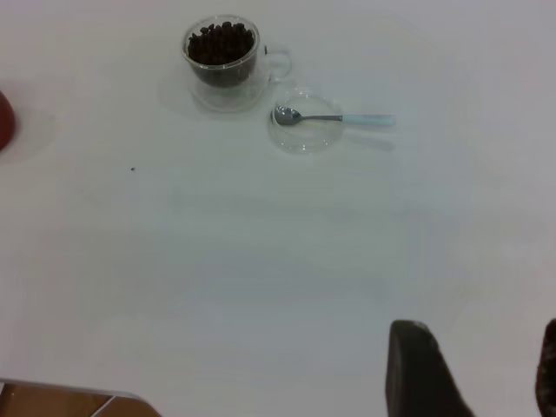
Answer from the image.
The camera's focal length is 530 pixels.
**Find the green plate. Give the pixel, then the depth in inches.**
No green plate in this image.

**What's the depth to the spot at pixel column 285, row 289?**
About 20 inches.

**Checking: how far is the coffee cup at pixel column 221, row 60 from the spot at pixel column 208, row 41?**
About 1 inch.

